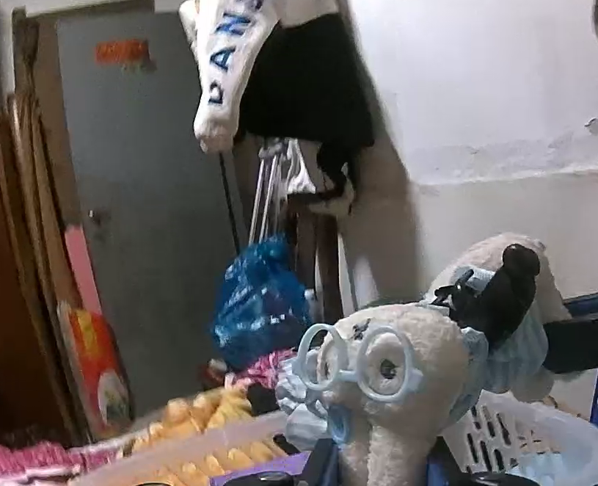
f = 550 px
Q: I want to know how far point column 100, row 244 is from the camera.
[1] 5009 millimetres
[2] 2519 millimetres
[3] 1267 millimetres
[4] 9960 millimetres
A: [2] 2519 millimetres
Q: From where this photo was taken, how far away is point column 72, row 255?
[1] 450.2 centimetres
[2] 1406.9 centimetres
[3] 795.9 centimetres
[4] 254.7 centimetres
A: [4] 254.7 centimetres
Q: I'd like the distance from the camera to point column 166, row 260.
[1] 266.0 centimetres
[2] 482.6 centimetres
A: [1] 266.0 centimetres
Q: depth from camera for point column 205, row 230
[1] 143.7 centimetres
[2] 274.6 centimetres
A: [2] 274.6 centimetres
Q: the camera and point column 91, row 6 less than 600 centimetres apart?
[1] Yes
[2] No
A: [1] Yes
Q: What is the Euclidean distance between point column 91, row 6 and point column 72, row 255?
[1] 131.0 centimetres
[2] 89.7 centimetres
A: [1] 131.0 centimetres
